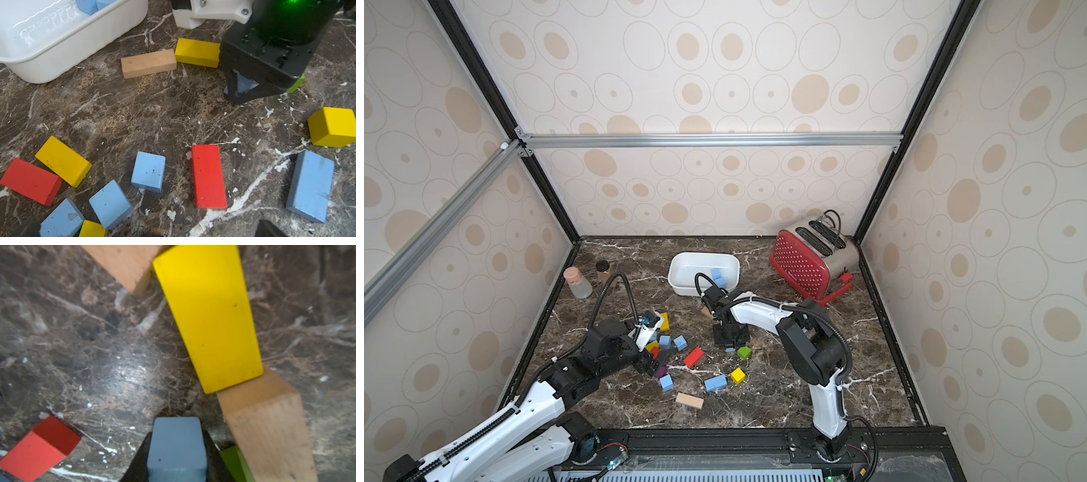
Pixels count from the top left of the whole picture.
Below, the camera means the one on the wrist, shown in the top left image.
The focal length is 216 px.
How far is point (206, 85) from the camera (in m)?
0.287
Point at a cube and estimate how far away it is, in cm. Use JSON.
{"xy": [148, 171], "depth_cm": 21.4}
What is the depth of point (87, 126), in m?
0.274
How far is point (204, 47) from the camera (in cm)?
29.7
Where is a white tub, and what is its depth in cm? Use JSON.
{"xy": [58, 63], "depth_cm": 28.6}
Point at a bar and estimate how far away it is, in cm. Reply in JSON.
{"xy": [56, 230], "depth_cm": 21.0}
